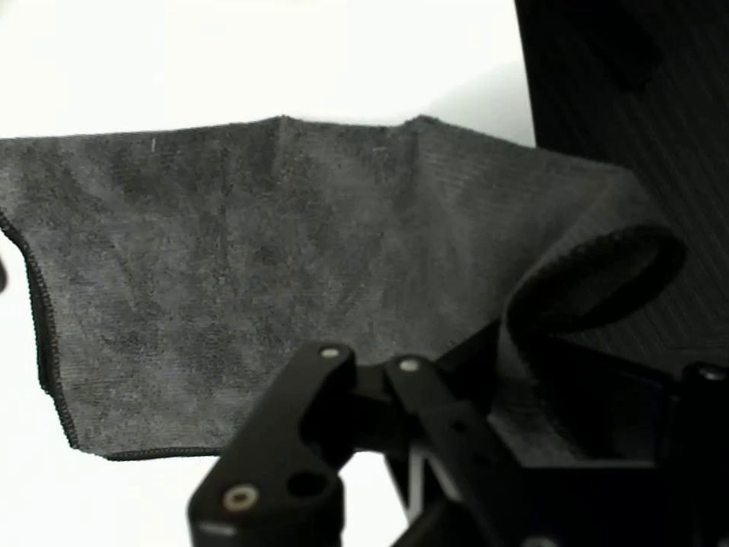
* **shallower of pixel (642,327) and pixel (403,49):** pixel (403,49)
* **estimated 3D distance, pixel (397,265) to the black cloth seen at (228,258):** 83 mm
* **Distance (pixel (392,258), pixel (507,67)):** 94 mm
